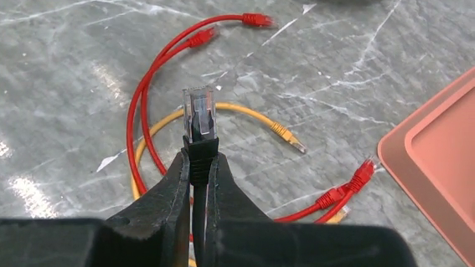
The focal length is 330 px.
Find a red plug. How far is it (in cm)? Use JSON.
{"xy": [252, 19], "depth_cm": 38.2}
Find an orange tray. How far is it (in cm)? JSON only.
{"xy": [427, 153], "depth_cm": 35.1}
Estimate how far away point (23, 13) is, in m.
0.360
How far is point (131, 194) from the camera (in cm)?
31.5
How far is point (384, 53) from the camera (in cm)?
40.4
